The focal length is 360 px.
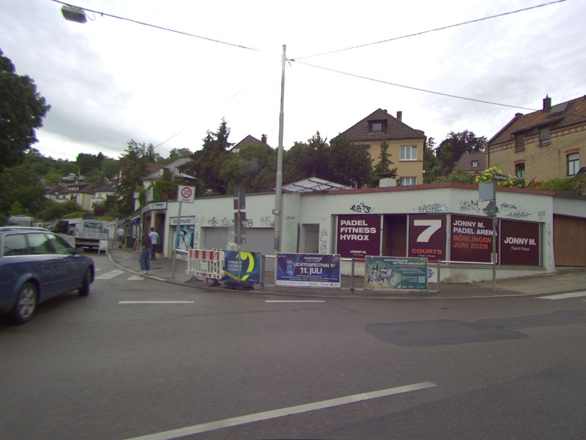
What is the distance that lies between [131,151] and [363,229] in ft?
213

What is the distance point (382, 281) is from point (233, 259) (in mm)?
4433

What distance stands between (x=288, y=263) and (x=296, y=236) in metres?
6.21

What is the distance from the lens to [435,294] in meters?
9.84

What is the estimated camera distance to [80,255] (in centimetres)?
785

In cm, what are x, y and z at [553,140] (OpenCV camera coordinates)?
(2349, -686, 3233)

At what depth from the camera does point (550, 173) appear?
32.0m

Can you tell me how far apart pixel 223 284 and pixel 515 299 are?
7.84 m

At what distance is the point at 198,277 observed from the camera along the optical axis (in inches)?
494

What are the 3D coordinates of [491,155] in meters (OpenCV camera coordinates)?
(20.91, -6.53, 37.86)

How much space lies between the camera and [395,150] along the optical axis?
1353 inches

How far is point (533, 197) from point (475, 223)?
11.5ft

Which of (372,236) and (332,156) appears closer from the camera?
(372,236)

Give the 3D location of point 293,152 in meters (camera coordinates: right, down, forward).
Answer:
(0.01, -3.95, 22.12)

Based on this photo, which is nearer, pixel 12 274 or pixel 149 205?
pixel 12 274

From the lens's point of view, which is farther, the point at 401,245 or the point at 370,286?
the point at 401,245

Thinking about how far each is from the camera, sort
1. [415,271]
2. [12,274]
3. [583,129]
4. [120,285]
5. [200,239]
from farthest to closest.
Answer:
[583,129] > [200,239] > [415,271] > [120,285] > [12,274]

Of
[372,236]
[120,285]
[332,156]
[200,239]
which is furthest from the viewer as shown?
[332,156]

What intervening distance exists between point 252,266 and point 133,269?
6.18m

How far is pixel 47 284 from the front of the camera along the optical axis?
6.36 m

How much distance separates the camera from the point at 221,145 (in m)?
32.1

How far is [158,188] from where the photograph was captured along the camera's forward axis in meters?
23.9

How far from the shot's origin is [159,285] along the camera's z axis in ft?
33.2
